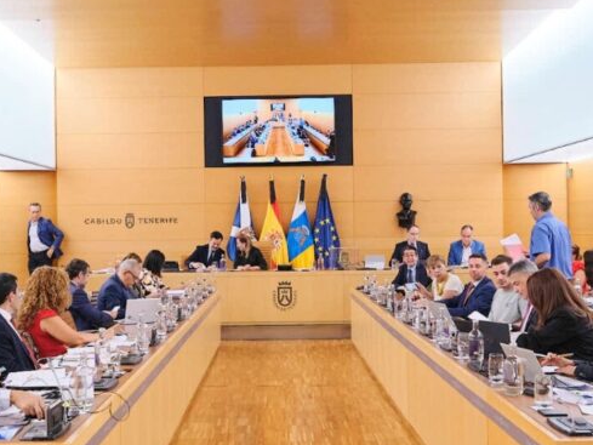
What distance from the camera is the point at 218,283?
979cm

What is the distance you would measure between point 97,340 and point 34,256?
7.00m

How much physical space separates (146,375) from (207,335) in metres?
3.81

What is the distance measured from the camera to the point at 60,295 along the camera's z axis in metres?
4.49

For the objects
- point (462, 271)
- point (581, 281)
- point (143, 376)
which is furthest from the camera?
point (462, 271)

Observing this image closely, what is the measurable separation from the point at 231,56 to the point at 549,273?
761cm

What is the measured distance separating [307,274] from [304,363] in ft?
6.61

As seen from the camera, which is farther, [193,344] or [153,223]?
[153,223]

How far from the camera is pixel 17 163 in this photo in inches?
407

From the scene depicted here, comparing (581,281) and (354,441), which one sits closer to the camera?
(354,441)

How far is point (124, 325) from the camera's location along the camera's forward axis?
17.9ft

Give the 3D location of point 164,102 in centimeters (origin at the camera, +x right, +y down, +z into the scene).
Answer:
(-228, -206, 1127)

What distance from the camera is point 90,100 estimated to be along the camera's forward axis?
11251 millimetres

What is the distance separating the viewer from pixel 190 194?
11336mm

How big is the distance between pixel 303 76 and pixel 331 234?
271cm

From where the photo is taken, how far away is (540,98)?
9.92 meters

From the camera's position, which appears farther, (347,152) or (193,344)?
(347,152)

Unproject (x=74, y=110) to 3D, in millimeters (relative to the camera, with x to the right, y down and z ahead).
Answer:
(-3834, -1921, 11252)

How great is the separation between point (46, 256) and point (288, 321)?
167 inches

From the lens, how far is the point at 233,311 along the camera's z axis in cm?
979

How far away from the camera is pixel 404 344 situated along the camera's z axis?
18.1 feet

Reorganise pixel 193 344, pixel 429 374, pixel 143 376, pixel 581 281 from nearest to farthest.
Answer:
pixel 143 376 < pixel 429 374 < pixel 193 344 < pixel 581 281

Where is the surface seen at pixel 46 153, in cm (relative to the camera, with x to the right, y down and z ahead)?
(-420, -116, 1092)
